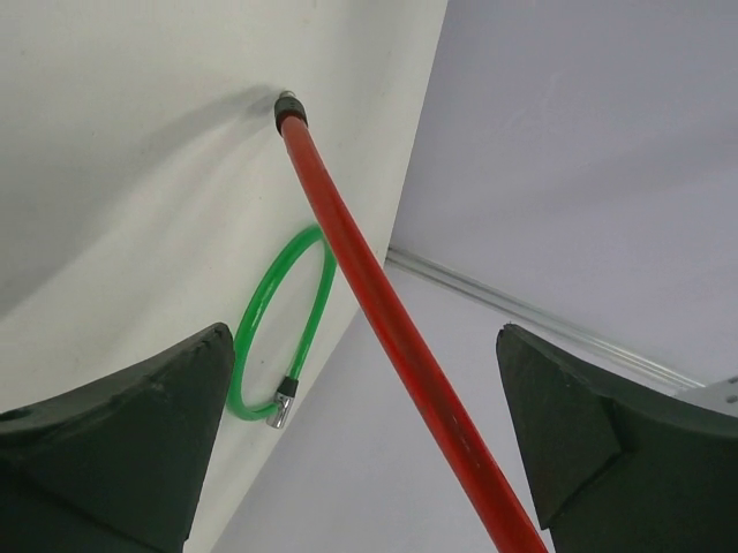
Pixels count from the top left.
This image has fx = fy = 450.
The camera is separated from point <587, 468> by 3 inches.
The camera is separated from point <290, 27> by 9 inches.
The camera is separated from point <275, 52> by 9 inches.
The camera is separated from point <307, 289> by 18 inches.
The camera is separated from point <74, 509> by 3 inches.
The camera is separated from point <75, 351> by 8 inches.
